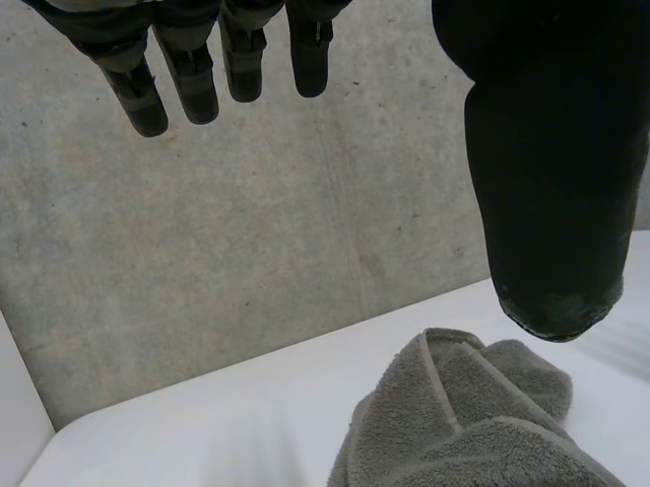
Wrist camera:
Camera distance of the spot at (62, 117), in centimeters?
60 cm

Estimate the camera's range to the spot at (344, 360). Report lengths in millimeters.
641 mm

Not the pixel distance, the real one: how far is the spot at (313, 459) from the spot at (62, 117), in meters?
0.60 m

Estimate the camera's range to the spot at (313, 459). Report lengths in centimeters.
45 cm

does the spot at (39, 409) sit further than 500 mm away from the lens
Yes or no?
yes

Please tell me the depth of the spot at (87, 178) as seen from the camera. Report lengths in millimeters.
619 mm

